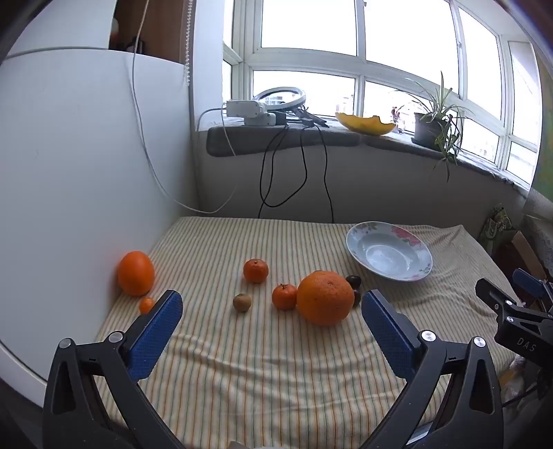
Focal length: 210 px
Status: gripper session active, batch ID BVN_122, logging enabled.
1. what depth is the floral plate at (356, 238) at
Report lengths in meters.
0.387
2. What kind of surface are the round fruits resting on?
They are resting on a table covered with a striped, light-coloured cloth.
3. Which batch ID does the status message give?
The batch ID is BVN_122.
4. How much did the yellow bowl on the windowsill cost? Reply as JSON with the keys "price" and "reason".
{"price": null, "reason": "The price of the bowl can't be told from the photo."}
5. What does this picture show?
Robot grippers reach over a table with a striped cloth, on which there are several orange and reddish round fruits, a small brown item and a white plate, with large windows behind.
